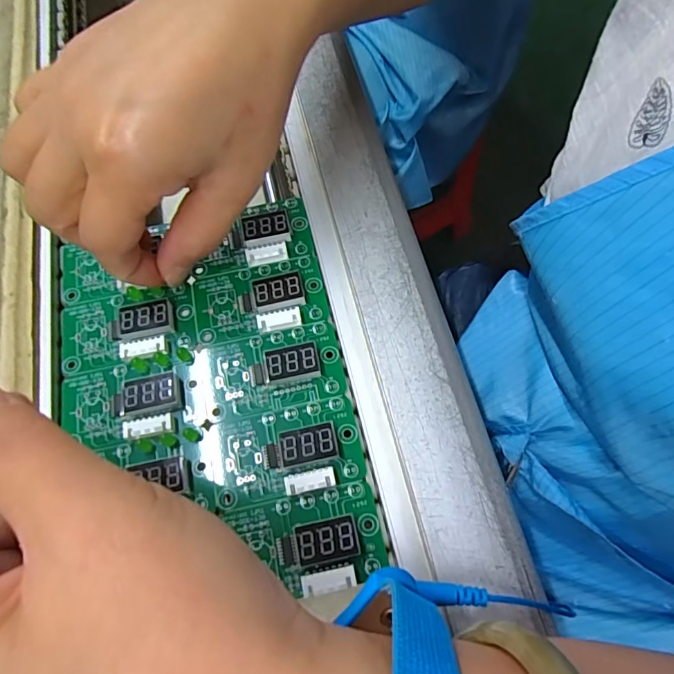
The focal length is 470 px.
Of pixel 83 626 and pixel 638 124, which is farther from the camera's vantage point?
pixel 638 124

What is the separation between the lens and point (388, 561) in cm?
18.5

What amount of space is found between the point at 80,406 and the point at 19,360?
32mm

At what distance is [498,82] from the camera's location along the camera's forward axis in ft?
2.101

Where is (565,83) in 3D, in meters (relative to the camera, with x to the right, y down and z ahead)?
(0.617, -0.684, 1.279)

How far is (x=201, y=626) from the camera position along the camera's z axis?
91mm

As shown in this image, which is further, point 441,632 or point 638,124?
point 638,124

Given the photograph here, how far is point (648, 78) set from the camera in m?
0.189

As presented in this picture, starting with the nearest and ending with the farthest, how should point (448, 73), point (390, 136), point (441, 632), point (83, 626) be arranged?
point (83, 626)
point (441, 632)
point (448, 73)
point (390, 136)

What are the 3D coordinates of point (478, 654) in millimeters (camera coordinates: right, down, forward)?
(38, 85, 127)

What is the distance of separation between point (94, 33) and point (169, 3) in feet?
0.097

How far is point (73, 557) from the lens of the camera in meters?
0.090

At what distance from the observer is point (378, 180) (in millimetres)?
239

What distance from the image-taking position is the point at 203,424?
20.5cm

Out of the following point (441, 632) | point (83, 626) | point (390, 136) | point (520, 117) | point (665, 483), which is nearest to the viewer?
point (83, 626)

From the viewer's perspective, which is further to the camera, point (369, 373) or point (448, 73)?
point (448, 73)

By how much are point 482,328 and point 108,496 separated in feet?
0.951

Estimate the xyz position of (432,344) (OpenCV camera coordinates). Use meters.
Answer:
(0.041, 0.003, 0.204)

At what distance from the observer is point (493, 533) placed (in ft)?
0.574

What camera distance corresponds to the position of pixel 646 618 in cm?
32.2

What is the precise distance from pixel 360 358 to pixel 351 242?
0.186 feet

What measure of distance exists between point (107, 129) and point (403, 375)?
139 mm

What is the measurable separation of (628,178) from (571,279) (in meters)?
0.048
